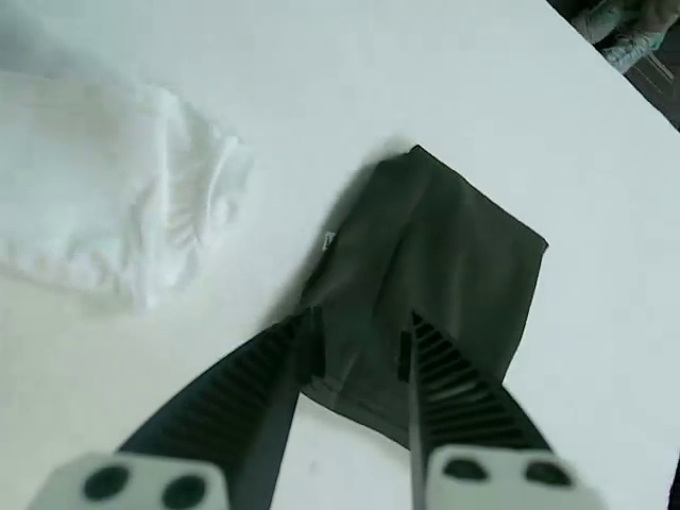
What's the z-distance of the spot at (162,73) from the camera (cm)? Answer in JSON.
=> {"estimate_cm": 26.2}
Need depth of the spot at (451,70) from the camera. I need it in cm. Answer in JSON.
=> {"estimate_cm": 34.0}
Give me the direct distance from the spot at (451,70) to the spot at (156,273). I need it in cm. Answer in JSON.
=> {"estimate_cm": 24.0}
